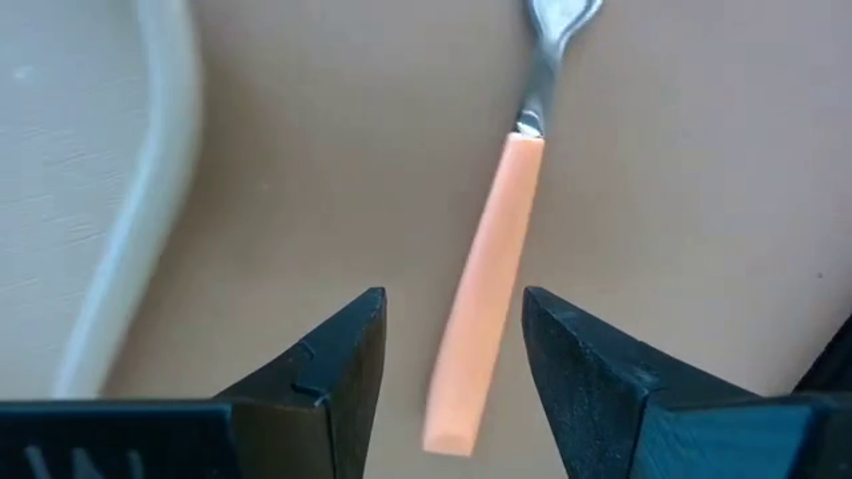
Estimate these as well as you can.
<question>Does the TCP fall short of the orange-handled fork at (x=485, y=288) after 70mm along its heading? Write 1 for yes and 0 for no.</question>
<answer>0</answer>
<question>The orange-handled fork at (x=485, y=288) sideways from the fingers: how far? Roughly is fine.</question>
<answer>Close to 9mm to the right.</answer>
